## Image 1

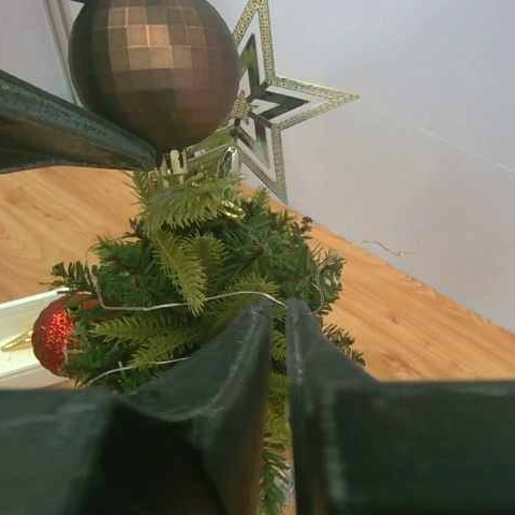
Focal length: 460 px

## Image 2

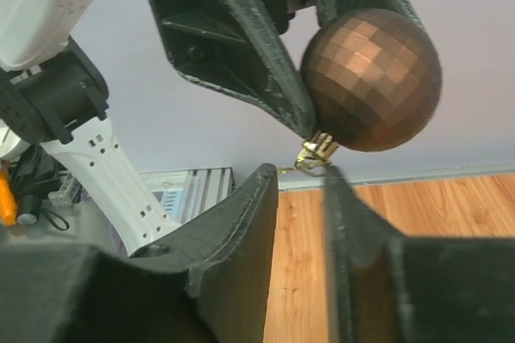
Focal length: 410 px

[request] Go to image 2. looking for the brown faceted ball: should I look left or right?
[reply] right
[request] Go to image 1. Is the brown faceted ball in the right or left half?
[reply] left
